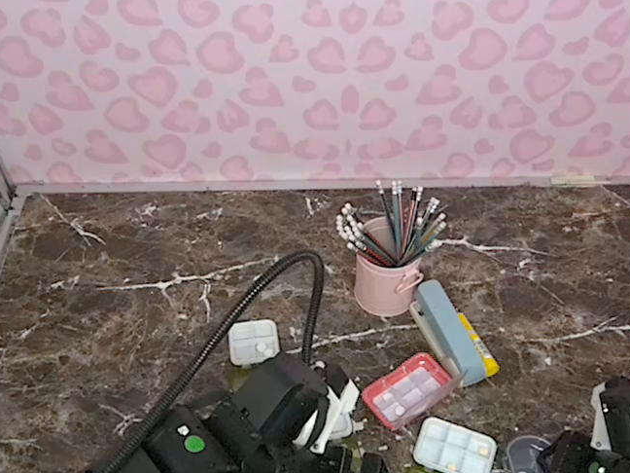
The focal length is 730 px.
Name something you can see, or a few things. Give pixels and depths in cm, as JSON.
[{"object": "pink red rectangular pillbox", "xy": [415, 385], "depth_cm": 98.5}, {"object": "grey blue stapler", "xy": [434, 309], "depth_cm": 100.2}, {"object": "yellow glue stick", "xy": [492, 367], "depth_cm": 99.0}]
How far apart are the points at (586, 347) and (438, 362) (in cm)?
21.8
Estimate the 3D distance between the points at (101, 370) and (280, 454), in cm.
45.8
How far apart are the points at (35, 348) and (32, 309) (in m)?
0.071
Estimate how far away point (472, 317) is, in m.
1.063
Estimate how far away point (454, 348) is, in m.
0.978
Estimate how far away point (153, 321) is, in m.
1.072
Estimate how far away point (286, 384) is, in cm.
58.9
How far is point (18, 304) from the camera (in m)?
1.092
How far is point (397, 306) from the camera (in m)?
1.054
